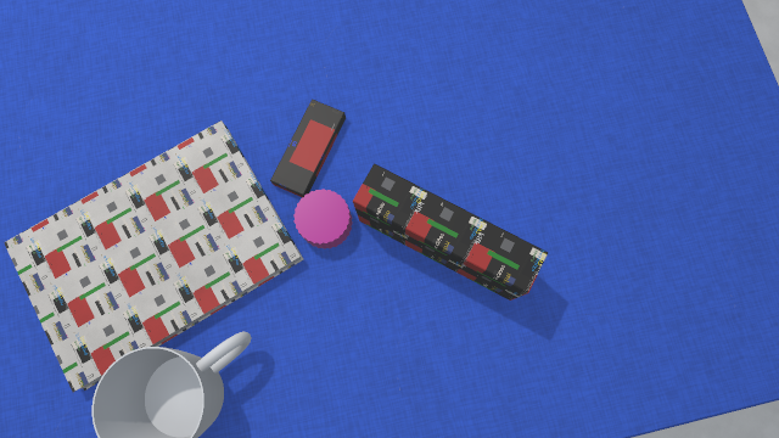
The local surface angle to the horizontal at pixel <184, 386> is 0°.
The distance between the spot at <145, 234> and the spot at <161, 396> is 15 centimetres.
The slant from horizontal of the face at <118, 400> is 84°.
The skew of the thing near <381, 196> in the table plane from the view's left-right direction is 28°.
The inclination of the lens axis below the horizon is 77°.
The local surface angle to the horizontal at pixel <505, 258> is 0°.
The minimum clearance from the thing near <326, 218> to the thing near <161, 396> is 9 centimetres.
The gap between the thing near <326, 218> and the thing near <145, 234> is 1 centimetre.
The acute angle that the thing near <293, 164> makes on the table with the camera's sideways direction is 66°.
